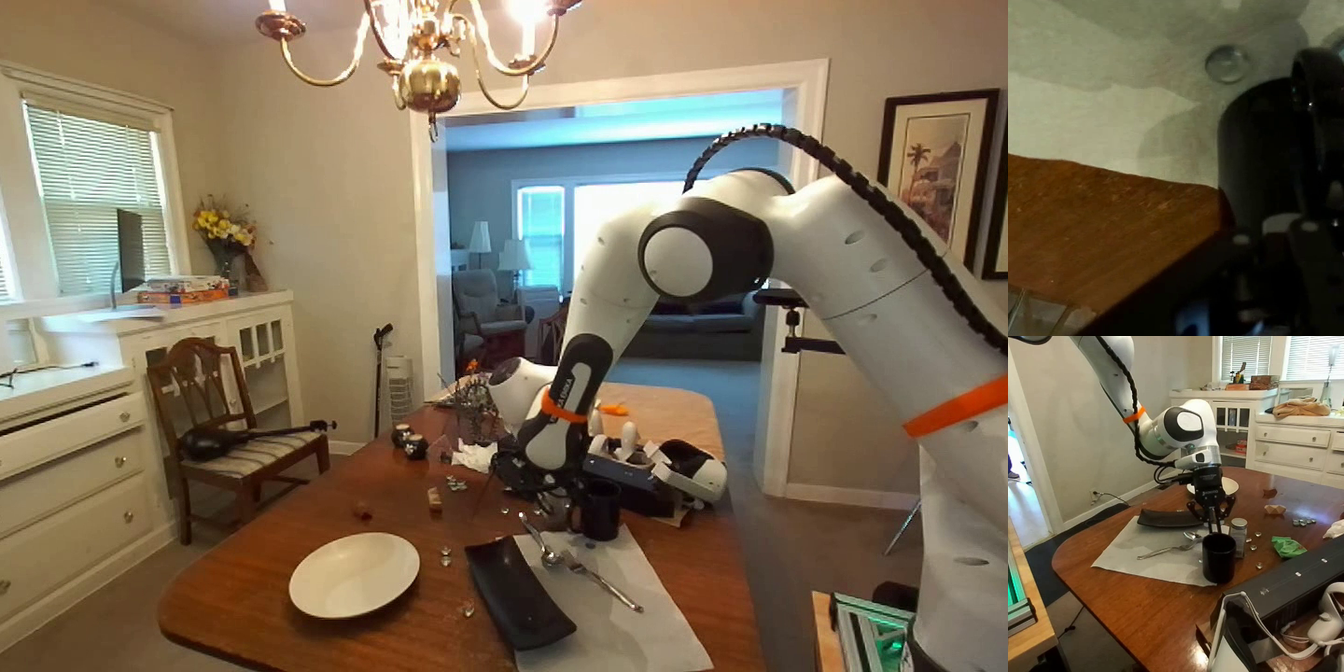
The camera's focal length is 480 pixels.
real distance the spot at x=1063, y=166 to the spot at x=1281, y=48 (inches): 5.7
camera-to-spot at x=1170, y=145 distance (inches): 10.5
Euclidean distance the spot at x=1160, y=324 to the spot at x=1172, y=137 (inches): 6.8
the spot at x=1160, y=324 z-depth (inches): 3.6
true distance the spot at x=1097, y=165 to the spot at x=1081, y=144 (inches): 0.8
viewer distance to the spot at x=1063, y=166 (inches): 11.3
